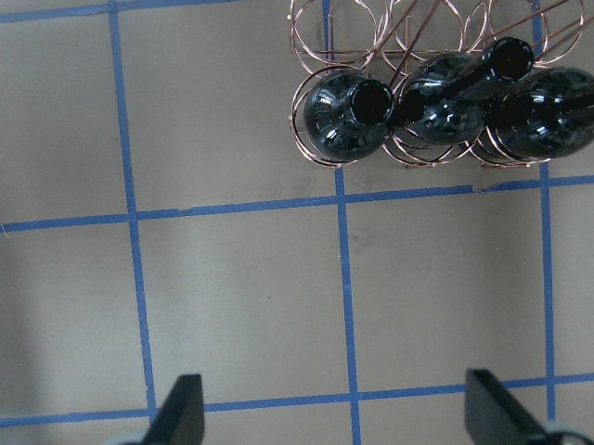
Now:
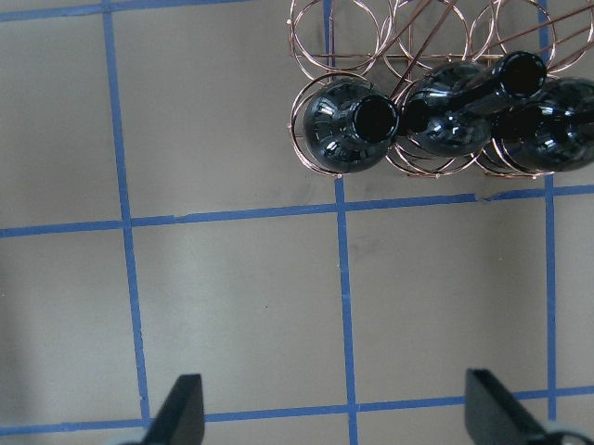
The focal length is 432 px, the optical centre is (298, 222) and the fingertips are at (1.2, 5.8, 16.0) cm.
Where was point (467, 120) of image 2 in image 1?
[461, 108]
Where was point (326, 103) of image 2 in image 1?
[325, 93]
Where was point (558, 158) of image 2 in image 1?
[550, 144]
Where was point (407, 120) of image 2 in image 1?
[404, 110]
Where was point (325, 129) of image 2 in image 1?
[324, 118]
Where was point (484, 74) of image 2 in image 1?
[475, 61]
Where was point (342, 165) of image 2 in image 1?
[342, 153]
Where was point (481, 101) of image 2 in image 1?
[473, 87]
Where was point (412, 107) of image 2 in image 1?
[408, 97]
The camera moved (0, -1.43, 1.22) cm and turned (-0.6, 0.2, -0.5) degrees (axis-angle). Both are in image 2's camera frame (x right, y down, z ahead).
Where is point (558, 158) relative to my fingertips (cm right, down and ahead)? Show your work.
In image 1: (550, 144)
Lens distortion: small
Without the rotation = (550, 144) rotated by (0.6, -0.2, 0.5) degrees = (549, 142)
Parallax in y = 142 - 158 = -16 px
Pixels from centre = 142 - 222 = -80 px
Depth = (focal length · move down - pixels from centre · move ahead) / parallax = (432 · (-1.43) - (-80) · 1.22) / (-16) = (-617.76 - (-97.6)) / (-16) = -520.16 / (-16) = 32.5 cm
Right of the camera = (x - centre x) · depth / focal length = (558 - 298) · 32.5 / 432 = 19.6 cm
Down from the camera = (y - centre y) · depth / focal length = (158 - 222) · 32.5 / 432 = -4.8 cm
Offset = (right, down, depth) - fingertips = (19.6, -4.8, 32.5) - (1.2, 5.8, 16.0) = (18.4, -10.6, 16.5) cm
Between the fingers? no
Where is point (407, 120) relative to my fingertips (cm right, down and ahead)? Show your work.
In image 1: (404, 110)
Lens distortion: small
Without the rotation = (404, 110) rotated by (0.6, -0.2, 0.5) degrees = (404, 106)
Parallax in y = 106 - 120 = -14 px
Pixels from centre = 106 - 222 = -116 px
Depth = (focal length · move down - pixels from centre · move ahead) / parallax = (432 · (-1.43) - (-116) · 1.22) / (-14) = (-617.76 - (-141.52)) / (-14) = -476.24 / (-14) = 34.0 cm
Right of the camera = (x - centre x) · depth / focal length = (407 - 298) · 34.0 / 432 = 8.6 cm
Down from the camera = (y - centre y) · depth / focal length = (120 - 222) · 34.0 / 432 = -8.0 cm
Offset = (right, down, depth) - fingertips = (8.6, -8.0, 34.0) - (1.2, 5.8, 16.0) = (7.4, -13.8, 18.0) cm
Between the fingers? no
